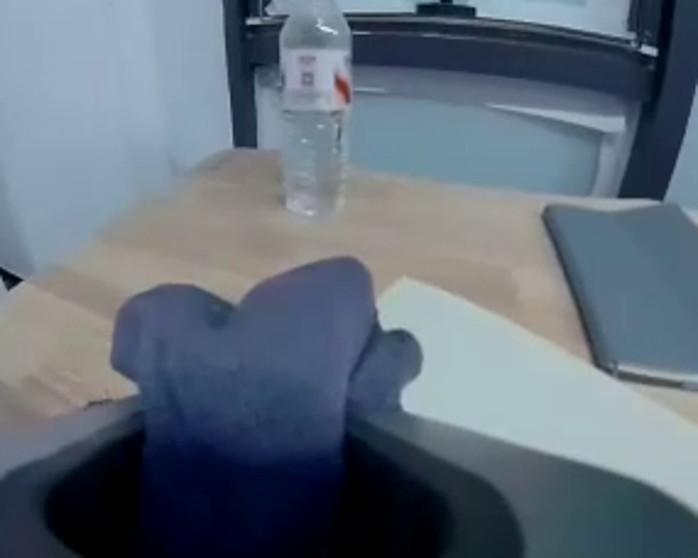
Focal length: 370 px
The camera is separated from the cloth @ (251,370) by 87 millimeters.
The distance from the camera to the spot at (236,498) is 87 millimeters.
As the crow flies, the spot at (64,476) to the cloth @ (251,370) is 47 millimeters.
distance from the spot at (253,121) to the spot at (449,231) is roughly 683 millimeters
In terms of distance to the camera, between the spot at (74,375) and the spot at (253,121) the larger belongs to the spot at (253,121).
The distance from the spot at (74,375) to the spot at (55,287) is 104 millimeters.
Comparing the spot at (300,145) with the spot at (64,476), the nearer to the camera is the spot at (64,476).
